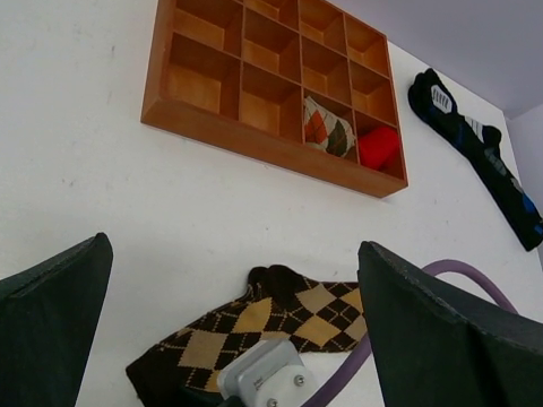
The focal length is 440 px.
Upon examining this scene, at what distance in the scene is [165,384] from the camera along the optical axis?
367mm

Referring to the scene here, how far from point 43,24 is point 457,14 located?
0.63 metres

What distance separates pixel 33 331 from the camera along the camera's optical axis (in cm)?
9.6

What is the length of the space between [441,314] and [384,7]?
740mm

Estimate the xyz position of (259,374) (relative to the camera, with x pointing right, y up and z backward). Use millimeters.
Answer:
(-6, -87, -225)

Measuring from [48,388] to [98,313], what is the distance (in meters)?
0.04

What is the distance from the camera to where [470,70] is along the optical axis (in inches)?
33.68

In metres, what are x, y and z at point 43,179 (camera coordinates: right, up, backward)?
(-0.195, 0.021, -0.367)

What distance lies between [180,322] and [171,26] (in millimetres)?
292

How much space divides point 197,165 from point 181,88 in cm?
8.9

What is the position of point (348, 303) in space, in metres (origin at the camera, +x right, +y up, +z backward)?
(0.087, -0.113, -0.507)

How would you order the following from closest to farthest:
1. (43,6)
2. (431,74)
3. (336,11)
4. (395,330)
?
(395,330)
(43,6)
(336,11)
(431,74)

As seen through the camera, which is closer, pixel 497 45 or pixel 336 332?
pixel 336 332

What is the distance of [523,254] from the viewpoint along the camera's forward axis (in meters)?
0.80

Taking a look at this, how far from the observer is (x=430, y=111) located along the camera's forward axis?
0.74 meters

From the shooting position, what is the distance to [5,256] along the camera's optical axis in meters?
0.33

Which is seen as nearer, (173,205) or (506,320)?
(506,320)

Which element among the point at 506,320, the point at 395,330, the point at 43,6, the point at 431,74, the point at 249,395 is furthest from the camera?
the point at 431,74

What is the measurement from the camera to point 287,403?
22.4cm

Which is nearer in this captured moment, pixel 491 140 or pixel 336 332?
pixel 336 332

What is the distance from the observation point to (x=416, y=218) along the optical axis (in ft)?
2.13

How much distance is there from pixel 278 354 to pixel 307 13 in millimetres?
536

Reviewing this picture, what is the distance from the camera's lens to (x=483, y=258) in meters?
0.72
